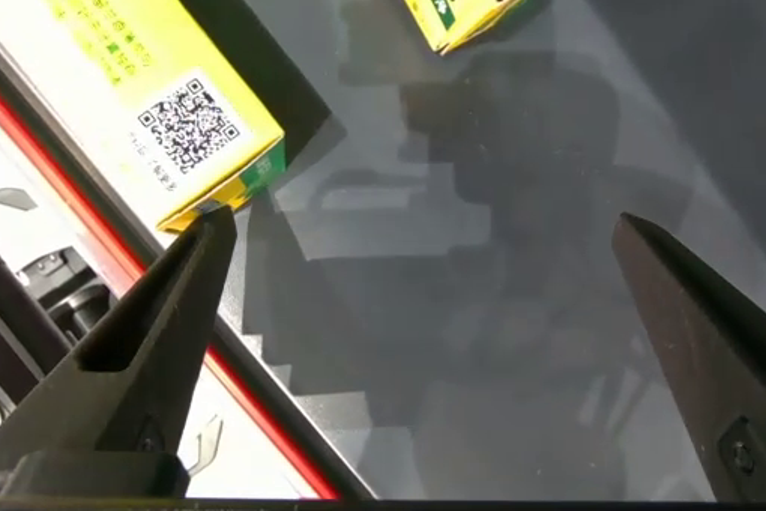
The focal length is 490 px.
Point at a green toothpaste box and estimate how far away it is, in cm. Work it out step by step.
Location: (155, 90)
Opposite edges: (57, 115), (187, 10)
Size in pixels = √((187 - 57)² + (115 - 10)²) = 167 px
Actual size ≈ 3.4 cm
Distance from the camera = focal length · actual size / size in pixels = 490 · 3.4 / 167 = 10.0 cm
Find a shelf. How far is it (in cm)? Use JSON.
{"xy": [515, 331], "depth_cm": 17.1}
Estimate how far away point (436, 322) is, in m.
0.166
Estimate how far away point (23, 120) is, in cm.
14.0
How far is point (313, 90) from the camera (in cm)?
15.4
